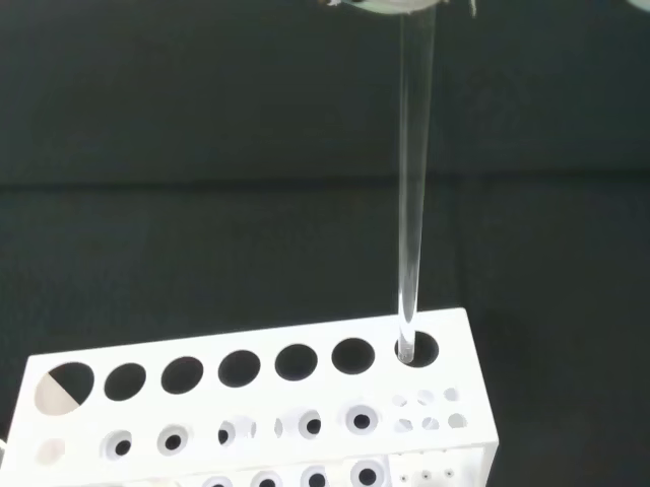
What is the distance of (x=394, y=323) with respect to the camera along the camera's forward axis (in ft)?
1.052

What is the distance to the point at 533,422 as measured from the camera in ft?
1.214

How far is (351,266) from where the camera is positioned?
0.452m

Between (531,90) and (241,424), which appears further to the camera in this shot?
(531,90)

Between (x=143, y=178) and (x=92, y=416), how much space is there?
267mm

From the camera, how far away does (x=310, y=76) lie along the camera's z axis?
1.951 feet

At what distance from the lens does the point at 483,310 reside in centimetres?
42.0

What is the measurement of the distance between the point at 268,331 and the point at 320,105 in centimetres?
30.0

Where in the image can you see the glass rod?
(415, 194)

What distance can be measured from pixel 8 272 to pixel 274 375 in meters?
0.277

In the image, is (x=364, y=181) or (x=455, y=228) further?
(x=364, y=181)

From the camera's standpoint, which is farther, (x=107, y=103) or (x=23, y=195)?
(x=107, y=103)

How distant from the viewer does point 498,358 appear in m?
0.397

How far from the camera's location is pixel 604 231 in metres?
0.451

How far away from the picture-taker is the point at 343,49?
0.617 m

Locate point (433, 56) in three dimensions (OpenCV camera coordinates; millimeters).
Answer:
(100, -180, 595)

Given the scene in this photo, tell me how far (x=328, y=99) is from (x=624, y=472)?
38.0 cm

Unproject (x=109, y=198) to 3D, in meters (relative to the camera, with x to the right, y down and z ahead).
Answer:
(-0.181, -0.038, 0.516)
